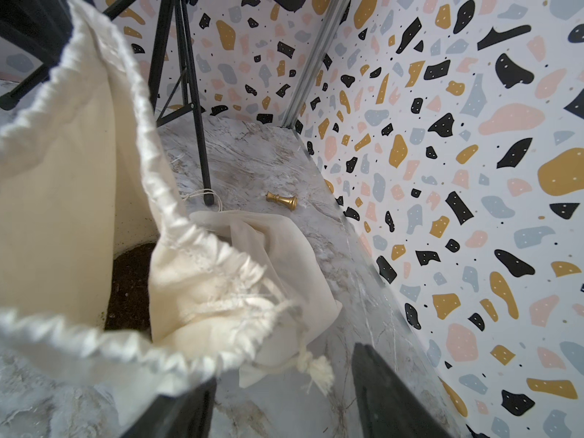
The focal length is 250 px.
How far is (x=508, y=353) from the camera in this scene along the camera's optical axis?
15.19 inches

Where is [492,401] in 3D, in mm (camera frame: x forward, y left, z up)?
(402, -323, -273)

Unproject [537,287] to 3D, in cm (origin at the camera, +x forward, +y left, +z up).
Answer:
(35.7, -34.9, -9.0)

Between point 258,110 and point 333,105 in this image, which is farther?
point 258,110

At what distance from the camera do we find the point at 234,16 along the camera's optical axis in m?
0.56

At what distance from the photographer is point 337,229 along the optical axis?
572mm

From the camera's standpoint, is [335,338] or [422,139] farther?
[422,139]

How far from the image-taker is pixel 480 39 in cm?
39.7

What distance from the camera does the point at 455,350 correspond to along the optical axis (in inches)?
17.55

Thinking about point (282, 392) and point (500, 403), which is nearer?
point (282, 392)

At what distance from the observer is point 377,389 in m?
0.07

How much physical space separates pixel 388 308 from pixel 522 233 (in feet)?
0.80

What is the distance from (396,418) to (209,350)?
0.06m

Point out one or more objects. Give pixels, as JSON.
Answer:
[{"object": "knotted string", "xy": [315, 369]}]

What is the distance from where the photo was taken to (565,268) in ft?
1.10

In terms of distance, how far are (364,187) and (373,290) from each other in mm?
226

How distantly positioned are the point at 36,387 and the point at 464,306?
1.914 ft

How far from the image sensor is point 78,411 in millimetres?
238
